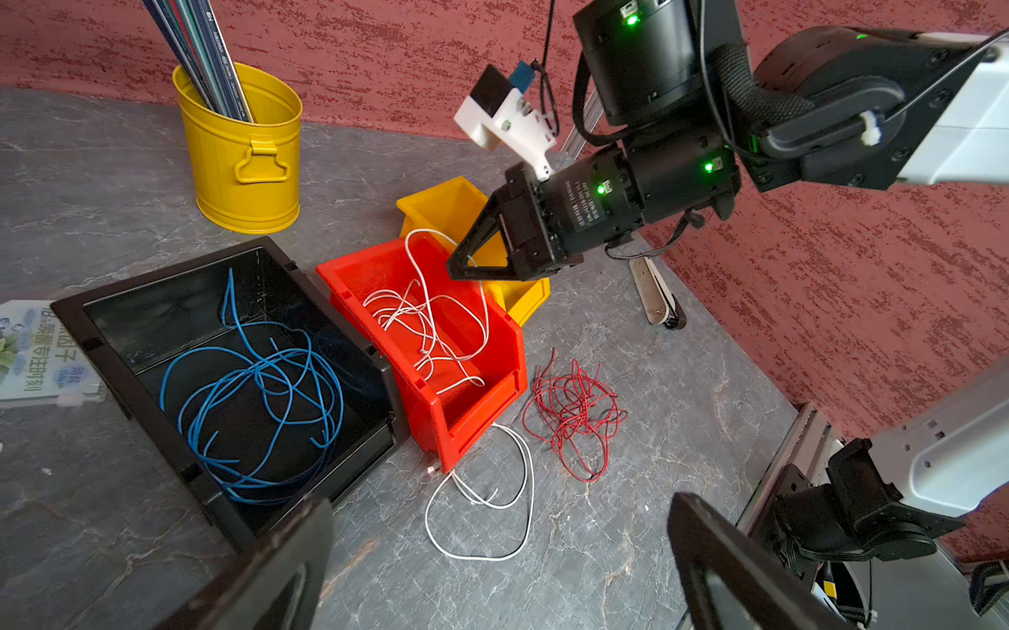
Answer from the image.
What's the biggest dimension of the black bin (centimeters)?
18.2 cm
